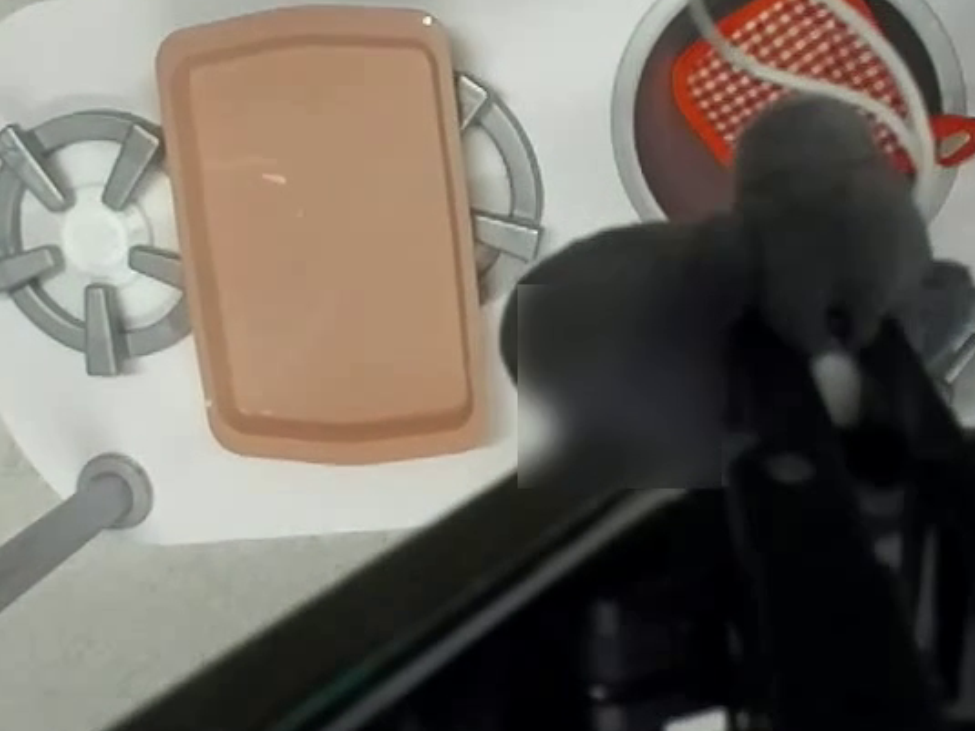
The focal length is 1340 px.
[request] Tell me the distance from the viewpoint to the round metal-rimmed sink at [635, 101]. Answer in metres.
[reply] 0.640
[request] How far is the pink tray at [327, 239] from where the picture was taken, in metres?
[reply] 0.659
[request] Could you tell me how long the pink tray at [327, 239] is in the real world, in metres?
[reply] 0.226
